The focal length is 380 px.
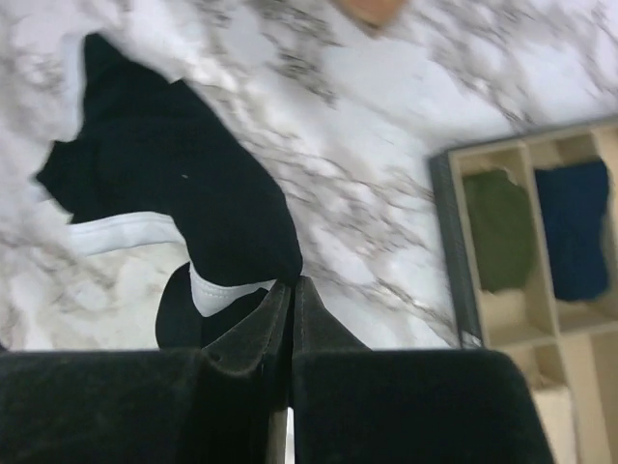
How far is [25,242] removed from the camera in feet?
1.139

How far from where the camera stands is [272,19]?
0.341 meters

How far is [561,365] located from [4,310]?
49.6 cm

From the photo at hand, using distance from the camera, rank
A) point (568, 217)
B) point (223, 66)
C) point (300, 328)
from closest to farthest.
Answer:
point (300, 328) → point (568, 217) → point (223, 66)

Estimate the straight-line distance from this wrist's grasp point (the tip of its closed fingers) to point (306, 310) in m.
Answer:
0.046

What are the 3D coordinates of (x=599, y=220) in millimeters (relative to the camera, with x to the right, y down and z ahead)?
(230, -10, 300)

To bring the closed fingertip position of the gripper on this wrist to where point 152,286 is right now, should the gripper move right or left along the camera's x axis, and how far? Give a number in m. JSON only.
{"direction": "left", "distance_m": 0.142}

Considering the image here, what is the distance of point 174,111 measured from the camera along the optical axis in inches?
12.84

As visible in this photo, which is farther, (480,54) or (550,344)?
(480,54)

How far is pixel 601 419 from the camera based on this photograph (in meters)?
0.351

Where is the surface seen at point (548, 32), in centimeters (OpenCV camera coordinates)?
(21.8, -18.5, 34.3)

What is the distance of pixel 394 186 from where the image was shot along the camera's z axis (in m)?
0.348

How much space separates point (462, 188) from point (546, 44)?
169mm

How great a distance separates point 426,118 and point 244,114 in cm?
16.6

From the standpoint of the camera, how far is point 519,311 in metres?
0.345

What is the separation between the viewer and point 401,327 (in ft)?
1.156

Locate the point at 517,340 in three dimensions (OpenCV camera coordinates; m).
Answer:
(0.176, 0.091, 0.322)

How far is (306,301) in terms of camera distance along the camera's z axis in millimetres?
112

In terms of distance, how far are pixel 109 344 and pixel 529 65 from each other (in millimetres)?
467

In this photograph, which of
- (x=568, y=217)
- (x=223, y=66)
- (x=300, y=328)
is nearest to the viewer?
(x=300, y=328)

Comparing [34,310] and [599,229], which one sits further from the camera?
[34,310]

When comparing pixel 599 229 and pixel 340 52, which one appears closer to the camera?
pixel 599 229

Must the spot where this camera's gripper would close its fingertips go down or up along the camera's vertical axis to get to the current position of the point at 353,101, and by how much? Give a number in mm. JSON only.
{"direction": "up", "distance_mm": 140}

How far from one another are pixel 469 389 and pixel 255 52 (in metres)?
0.363

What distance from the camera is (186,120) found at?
0.325 m

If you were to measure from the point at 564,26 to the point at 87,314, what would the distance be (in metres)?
0.514

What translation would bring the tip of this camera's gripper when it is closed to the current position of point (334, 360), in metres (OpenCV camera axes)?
(0.008, -0.008, -0.115)
